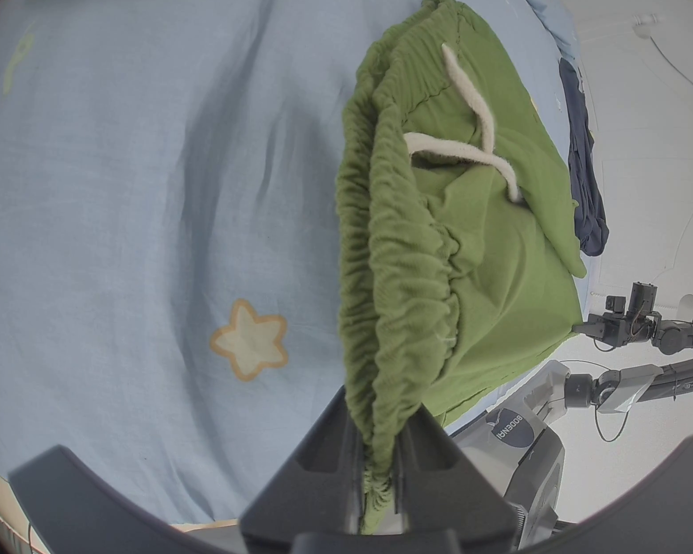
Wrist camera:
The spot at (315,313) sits 11.2 cm from the camera.
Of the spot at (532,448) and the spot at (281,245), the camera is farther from the spot at (532,448).
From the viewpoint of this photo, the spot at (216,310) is 9.0 cm away.
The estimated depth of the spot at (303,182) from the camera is 9.9 cm.
